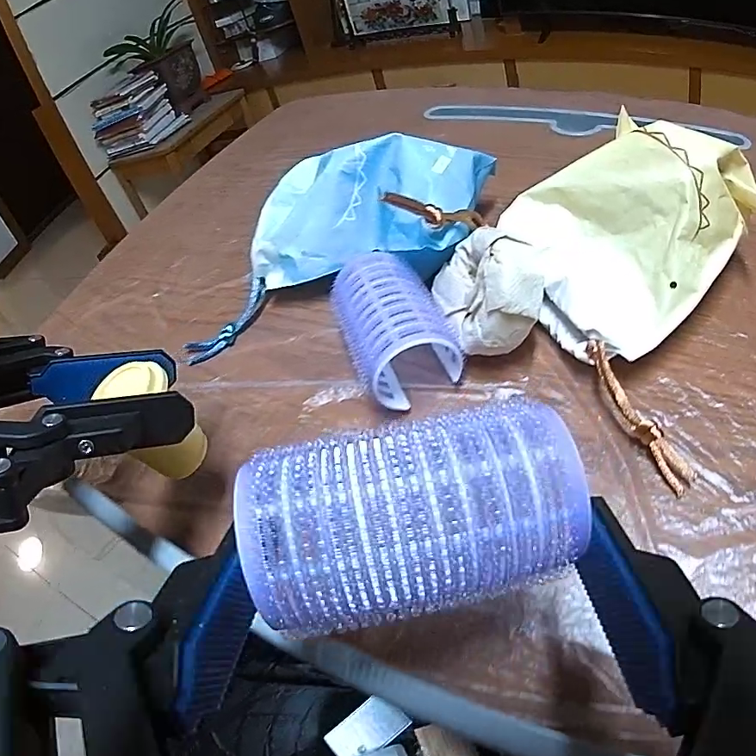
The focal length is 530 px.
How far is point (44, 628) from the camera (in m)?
0.956
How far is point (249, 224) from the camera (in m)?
0.347
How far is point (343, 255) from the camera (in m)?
0.255
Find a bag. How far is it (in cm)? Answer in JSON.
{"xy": [326, 211], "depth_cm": 26.8}
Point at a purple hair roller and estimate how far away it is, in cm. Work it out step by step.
Position in the image: (384, 308)
Edges: (348, 352), (435, 304)
Span in pixels = √((435 - 348)² + (352 - 304)²) = 99 px
Physical span ≈ 4.0 cm
Distance = focal length × physical span / span in pixels = 530 × 4.0 / 99 = 21.4 cm
